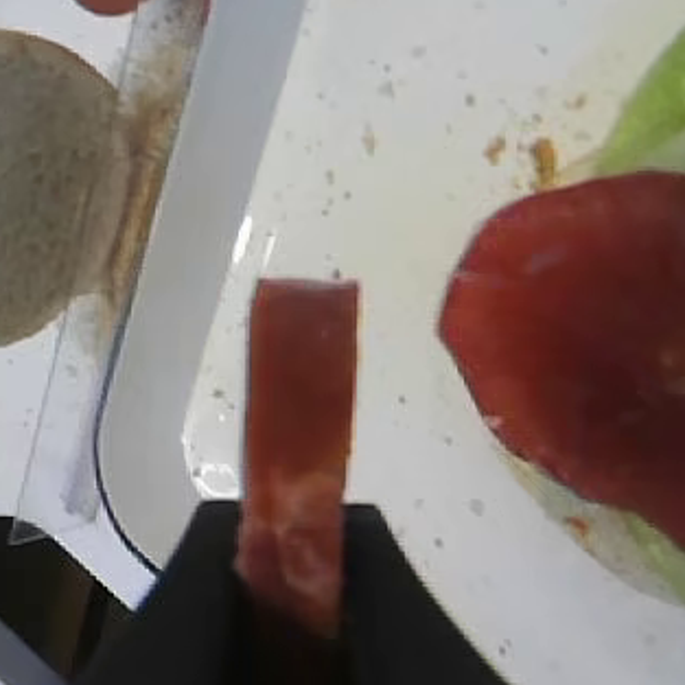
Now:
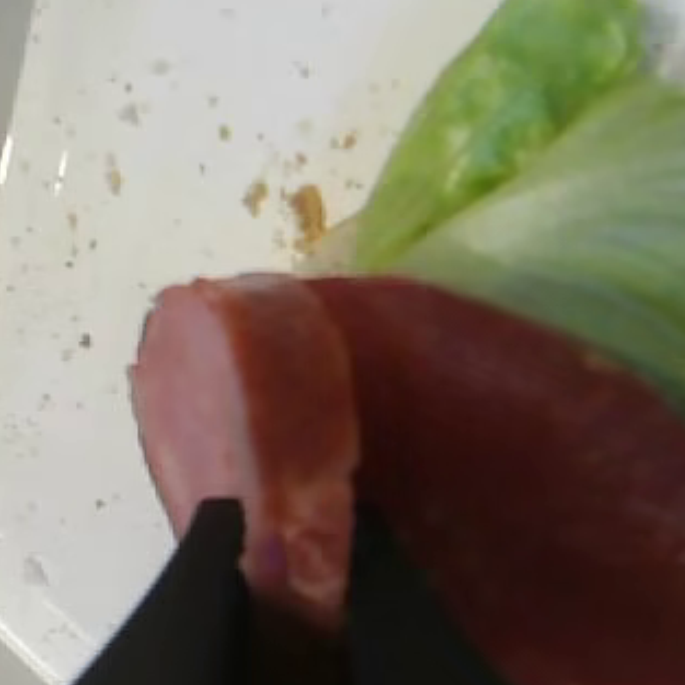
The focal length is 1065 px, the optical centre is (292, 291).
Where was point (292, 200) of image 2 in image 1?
[529, 150]
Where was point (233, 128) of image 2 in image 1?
[477, 96]
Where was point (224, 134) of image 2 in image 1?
[470, 101]
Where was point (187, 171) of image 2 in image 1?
[435, 132]
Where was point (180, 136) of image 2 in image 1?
[431, 104]
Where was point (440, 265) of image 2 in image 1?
out of view
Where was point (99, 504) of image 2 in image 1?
hidden
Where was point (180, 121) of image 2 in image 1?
[431, 92]
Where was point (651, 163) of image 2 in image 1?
out of view
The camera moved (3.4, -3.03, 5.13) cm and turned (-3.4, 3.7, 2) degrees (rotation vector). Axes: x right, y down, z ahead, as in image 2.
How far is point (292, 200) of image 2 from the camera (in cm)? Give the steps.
Match in image 1: (529, 150)
Lens distortion: small
Corrected for the turn = (529, 150) rotated by (3.4, -3.7, -2) degrees = (454, 80)
Shift in x = 454 - 292 = 162 px
Pixels from centre = 454 - 292 = 162 px
Depth = (focal length · move right - pixels from centre · move ahead) / shift = (1065 · 3.4 - 162 · 5.13) / 162 = (3621 - 831.06) / 162 = 2789.94 / 162 = 17.2 cm
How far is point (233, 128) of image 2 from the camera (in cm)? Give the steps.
Match in image 1: (477, 96)
Lens distortion: small
Corrected for the turn = (477, 96) rotated by (3.4, -3.7, -2) degrees = (401, 27)
Shift in x = 401 - 233 = 168 px
Pixels from centre = 401 - 292 = 109 px
Depth = (focal length · move right - pixels from centre · move ahead) / shift = (1065 · 3.4 - 109 · 5.13) / 168 = (3621 - 559.17) / 168 = 3061.83 / 168 = 18.2 cm
